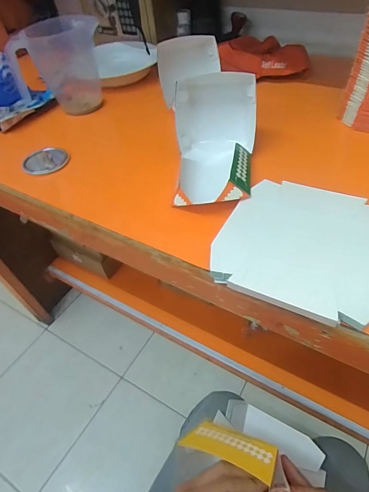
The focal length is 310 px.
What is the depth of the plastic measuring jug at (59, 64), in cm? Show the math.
Endpoints: (70, 15), (71, 115)
Real span ≈ 19.1 cm
Span in pixels = √((71 - 70)² + (115 - 15)²) = 100 px
Distance from the camera = focal length · real span / span in pixels = 310 · 19.1 / 100 = 59.2 cm
